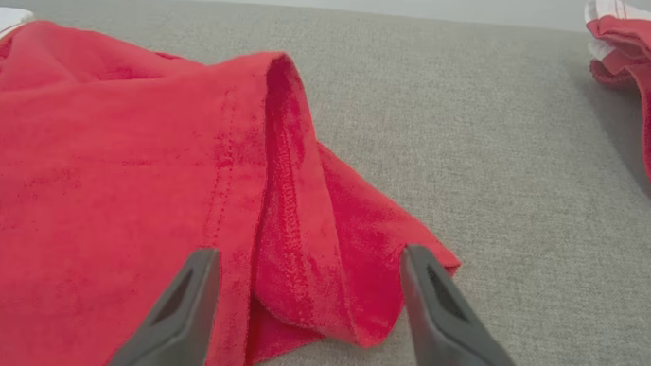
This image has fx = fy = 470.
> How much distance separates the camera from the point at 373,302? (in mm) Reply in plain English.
From where the picture was taken, the point at 373,302 is about 152 mm away.
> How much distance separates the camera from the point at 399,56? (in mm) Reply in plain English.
From where the picture was taken, the point at 399,56 is about 323 mm away.
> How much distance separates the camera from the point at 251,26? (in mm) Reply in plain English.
From where the picture was taken, the point at 251,26 is about 362 mm away.
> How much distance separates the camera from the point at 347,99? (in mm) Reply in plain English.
From where the picture was taken, the point at 347,99 is about 271 mm away.
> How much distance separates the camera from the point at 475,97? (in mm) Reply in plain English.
From where the picture was taken, the point at 475,97 is about 281 mm away.
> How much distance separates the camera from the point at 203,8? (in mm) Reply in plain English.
From where the picture was taken, the point at 203,8 is about 400 mm away.
